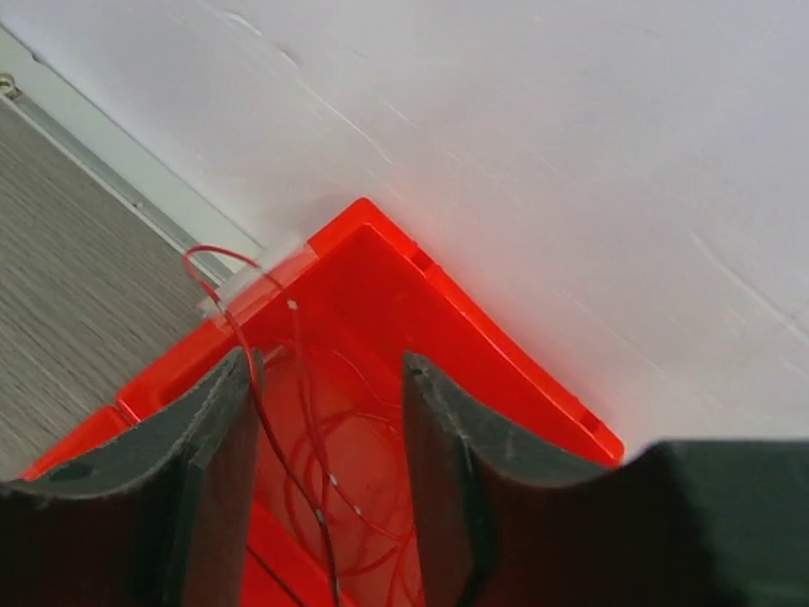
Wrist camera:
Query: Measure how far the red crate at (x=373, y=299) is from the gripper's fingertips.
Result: roughly 10.0 cm
